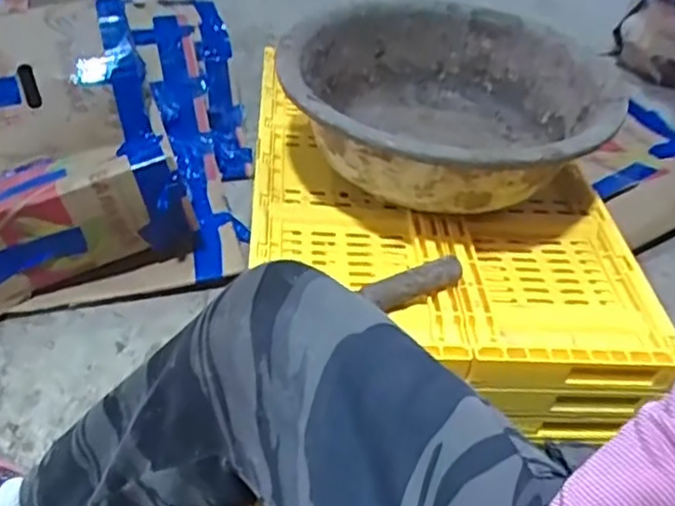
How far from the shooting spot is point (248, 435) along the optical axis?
1.374 feet

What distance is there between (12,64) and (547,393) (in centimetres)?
92.1

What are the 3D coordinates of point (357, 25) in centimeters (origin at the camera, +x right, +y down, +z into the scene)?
(2.3, -25.6, 75.3)

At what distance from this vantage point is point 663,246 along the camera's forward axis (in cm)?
117.7

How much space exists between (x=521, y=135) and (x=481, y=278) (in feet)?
0.76

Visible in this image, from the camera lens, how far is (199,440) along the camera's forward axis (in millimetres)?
462

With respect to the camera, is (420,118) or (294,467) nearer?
(294,467)

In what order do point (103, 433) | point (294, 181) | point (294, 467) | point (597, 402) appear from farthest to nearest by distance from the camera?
point (294, 181)
point (597, 402)
point (103, 433)
point (294, 467)

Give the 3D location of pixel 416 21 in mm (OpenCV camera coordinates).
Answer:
(92, -270, 780)

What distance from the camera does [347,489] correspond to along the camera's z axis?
37.2 cm

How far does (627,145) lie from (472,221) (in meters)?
0.67

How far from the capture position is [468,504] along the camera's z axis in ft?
1.24

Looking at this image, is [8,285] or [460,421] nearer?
[460,421]

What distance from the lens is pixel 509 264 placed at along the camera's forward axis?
675mm

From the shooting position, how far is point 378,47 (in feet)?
2.57

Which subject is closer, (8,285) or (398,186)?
(398,186)

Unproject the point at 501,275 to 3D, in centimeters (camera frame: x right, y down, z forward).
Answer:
(16.1, 2.2, 66.1)

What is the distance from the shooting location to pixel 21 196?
84.6cm

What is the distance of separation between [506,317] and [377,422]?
274mm

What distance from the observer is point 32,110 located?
40.62 inches

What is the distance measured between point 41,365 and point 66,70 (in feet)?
1.52

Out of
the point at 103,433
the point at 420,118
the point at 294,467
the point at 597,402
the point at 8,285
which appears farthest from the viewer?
the point at 8,285

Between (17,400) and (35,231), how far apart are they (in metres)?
0.22
